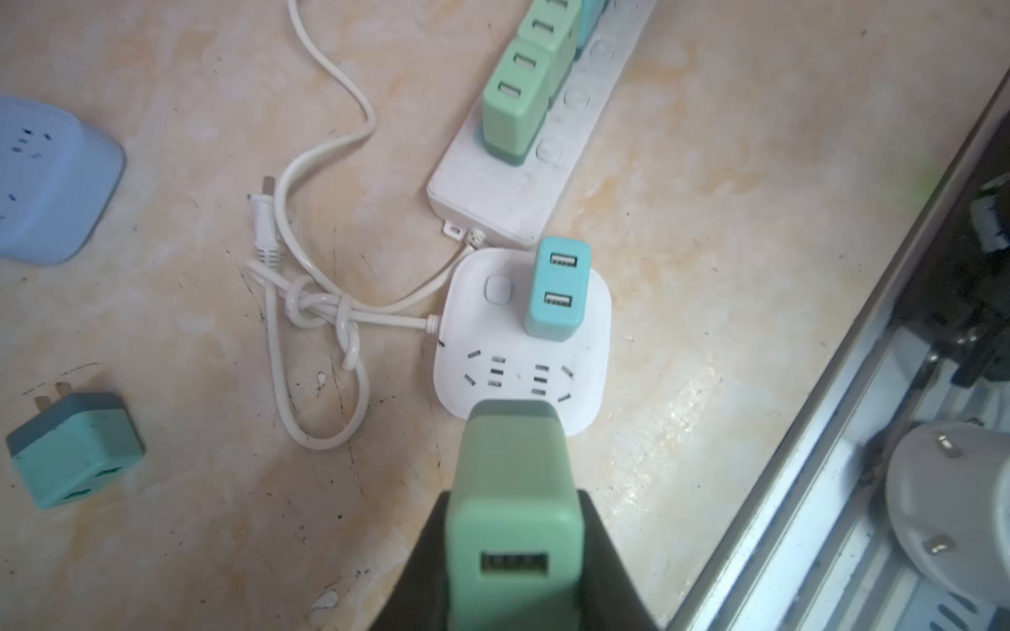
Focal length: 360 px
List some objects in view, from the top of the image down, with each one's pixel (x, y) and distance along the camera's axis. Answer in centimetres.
long white power strip: [470, 187]; 22.4 cm
white power cable: [312, 300]; 21.0 cm
teal plug adapter: [556, 308]; 16.2 cm
white square power strip: [485, 350]; 20.3 cm

